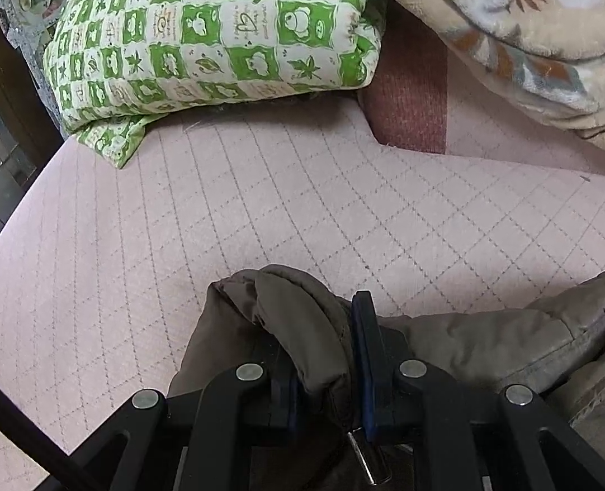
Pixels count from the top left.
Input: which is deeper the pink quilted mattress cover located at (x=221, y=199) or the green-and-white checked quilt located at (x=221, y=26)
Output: The pink quilted mattress cover
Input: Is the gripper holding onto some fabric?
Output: Yes, dark fabric.
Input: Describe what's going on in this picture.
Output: A black gripper is pinching a bunched-up piece of dark grey-brown fabric, which has a metal zipper pull hanging from it. Behind it is a pale pink quilted surface with a diamond stitch pattern. A green and white patterned bundle sits at the top left, and a fluffy cream-colored blanket is at the top right.
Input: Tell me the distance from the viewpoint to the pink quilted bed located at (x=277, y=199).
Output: Approximately 32.1 cm
